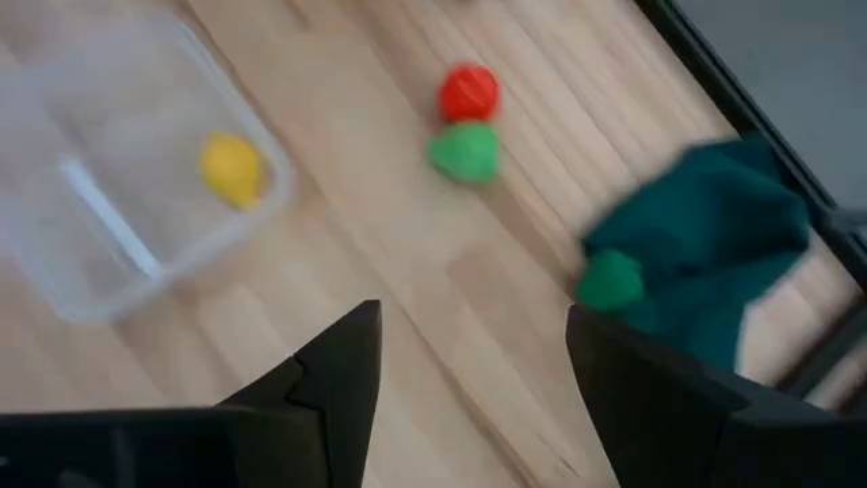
Is the red ball within a radius of 100mm around the gripper fingertips? (Y/N) -> N
Forward distance along the gripper's pointing direction, fingertips to the dark green cloth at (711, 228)? A rough figure will do. -> 283mm
Does the dark green cloth lie on the left-hand or right-hand side of the gripper? -> right
